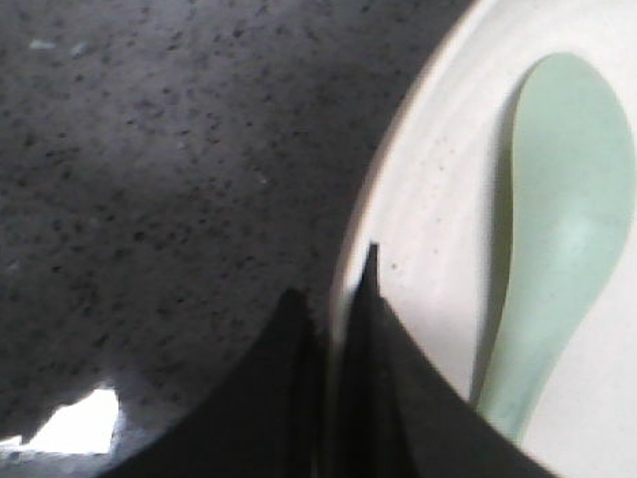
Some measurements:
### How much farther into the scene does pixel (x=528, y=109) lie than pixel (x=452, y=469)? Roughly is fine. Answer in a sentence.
The offset in depth of pixel (x=528, y=109) relative to pixel (x=452, y=469) is 4 in.

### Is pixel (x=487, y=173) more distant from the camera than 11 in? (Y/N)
N

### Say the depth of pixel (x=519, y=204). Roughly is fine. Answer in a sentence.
From the lens, pixel (x=519, y=204) is about 7 in away.

